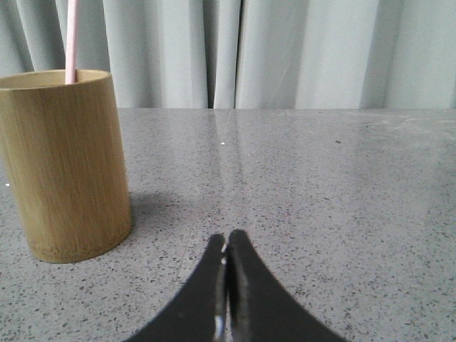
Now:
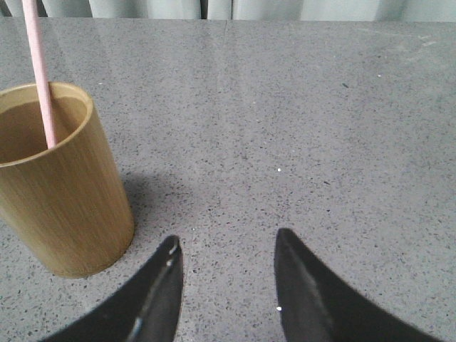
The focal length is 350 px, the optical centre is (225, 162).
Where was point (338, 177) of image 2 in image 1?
[337, 195]
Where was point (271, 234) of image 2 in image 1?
[271, 232]
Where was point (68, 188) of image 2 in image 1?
[77, 130]
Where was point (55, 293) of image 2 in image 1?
[39, 274]
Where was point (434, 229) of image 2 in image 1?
[442, 230]
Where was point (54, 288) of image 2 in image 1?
[38, 270]
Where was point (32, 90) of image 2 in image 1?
[60, 75]
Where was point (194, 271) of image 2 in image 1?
[191, 259]
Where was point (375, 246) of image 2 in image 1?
[382, 241]
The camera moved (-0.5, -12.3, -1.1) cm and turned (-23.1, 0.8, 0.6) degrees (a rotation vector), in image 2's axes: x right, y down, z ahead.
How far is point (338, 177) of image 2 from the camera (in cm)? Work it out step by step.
Match in image 1: (337, 195)
Lens distortion: small
Corrected for the turn = (337, 195) rotated by (23.1, -0.8, -0.6) degrees = (336, 49)
Shift in y = 49 - 177 = -128 px
Pixels from centre = 49 - 162 = -113 px
Depth = (focal length * move down - pixels from centre * move ahead) / shift = (350 * (-12.3) - (-113) * (-1.1)) / (-128) = (-4305 - 124.3) / (-128) = -4429.3 / (-128) = 34.6 cm
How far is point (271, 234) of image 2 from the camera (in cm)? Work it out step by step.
Match in image 1: (271, 232)
Lens distortion: small
Corrected for the turn = (271, 232) rotated by (23.1, -0.8, -0.6) degrees = (266, 88)
Shift in y = 88 - 234 = -146 px
Pixels from centre = 88 - 162 = -74 px
Depth = (focal length * move down - pixels from centre * move ahead) / shift = (350 * (-12.3) - (-74) * (-1.1)) / (-146) = (-4305 - 81.4) / (-146) = -4386.4 / (-146) = 30.0 cm
